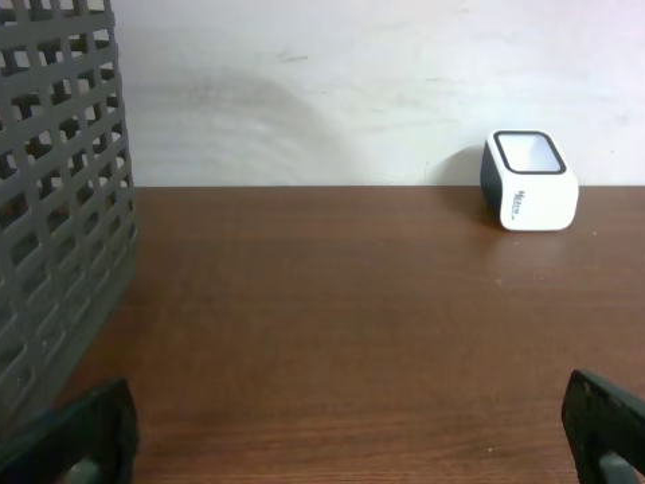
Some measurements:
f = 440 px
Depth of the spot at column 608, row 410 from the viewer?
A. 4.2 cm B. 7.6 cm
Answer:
B
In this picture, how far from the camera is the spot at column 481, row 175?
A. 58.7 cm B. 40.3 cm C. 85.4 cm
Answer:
A
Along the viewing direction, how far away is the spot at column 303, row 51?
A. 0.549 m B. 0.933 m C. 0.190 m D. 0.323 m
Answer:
A
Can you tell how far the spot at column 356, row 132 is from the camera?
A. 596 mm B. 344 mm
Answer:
A
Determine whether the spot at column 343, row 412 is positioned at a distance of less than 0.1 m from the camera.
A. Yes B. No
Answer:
B
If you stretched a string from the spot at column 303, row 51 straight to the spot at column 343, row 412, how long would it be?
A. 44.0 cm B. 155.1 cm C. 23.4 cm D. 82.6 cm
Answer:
A
